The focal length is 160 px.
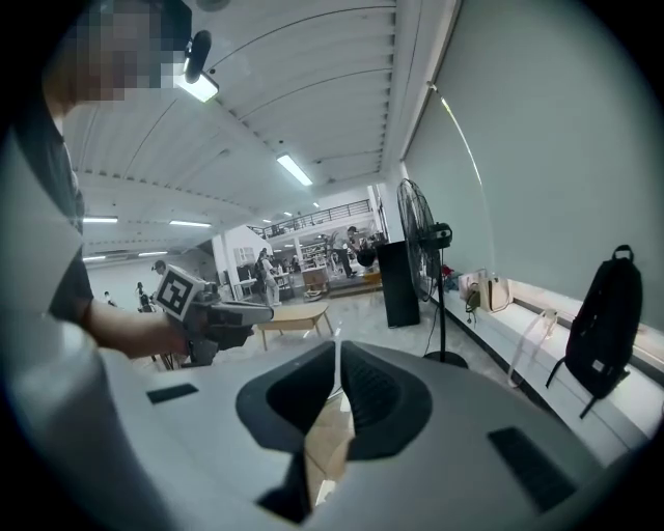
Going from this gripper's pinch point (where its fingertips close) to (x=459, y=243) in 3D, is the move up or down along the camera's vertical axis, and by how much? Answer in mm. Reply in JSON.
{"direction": "up", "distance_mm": 268}

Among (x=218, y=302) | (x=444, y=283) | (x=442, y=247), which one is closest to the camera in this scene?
(x=218, y=302)

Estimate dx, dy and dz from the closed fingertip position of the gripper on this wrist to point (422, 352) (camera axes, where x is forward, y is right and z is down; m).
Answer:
(1.136, 0.798, 0.798)

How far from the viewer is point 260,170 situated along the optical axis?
2479 mm

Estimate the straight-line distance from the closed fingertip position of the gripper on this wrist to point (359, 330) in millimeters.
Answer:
2060

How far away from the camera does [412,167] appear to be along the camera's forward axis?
89.11 inches

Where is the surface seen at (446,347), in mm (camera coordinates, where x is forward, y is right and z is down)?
(1182, 1014, 811)

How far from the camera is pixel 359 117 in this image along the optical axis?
1738 millimetres

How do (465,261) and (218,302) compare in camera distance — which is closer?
(218,302)

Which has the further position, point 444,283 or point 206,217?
point 206,217

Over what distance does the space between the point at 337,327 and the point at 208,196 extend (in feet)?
11.909

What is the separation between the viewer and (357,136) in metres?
2.164

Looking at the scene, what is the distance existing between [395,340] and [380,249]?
3.401ft

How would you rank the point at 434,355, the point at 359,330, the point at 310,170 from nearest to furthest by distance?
the point at 434,355 → the point at 359,330 → the point at 310,170

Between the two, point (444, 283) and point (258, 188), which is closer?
point (444, 283)

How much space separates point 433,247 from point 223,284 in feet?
18.841

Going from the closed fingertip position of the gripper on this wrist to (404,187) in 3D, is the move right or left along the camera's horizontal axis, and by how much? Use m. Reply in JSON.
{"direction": "right", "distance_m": 0.413}

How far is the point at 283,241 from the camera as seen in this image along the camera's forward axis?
15.764 feet

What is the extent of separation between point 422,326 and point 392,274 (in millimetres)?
744

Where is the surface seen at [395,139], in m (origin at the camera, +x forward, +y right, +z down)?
(2.051, 0.921, -1.988)

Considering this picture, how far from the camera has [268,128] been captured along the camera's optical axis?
5.158ft

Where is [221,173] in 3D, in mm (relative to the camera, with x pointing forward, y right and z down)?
(2115, -2046, -1542)

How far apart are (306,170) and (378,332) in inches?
126.87

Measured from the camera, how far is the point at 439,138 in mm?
1267

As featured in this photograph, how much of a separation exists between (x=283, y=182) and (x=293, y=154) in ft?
3.142

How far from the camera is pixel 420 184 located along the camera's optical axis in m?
2.153

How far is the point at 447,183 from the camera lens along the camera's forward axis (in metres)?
1.440
